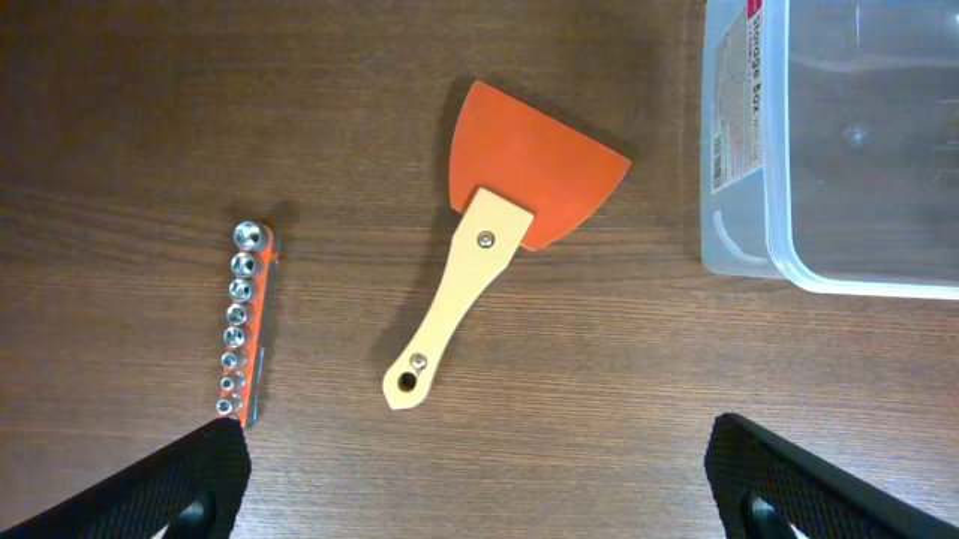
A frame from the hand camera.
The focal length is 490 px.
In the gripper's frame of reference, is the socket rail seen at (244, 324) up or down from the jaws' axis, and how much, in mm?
down by 73 millimeters

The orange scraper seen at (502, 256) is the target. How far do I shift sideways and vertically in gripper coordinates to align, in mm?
right by 12 millimeters, down by 37 millimeters

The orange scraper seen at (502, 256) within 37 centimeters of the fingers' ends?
yes

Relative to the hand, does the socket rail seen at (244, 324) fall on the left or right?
left

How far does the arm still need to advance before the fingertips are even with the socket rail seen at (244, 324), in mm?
158 millimeters

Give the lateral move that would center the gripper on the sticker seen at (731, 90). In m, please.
right by 0.118 meters

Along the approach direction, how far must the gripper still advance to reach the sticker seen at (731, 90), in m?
0.170 meters

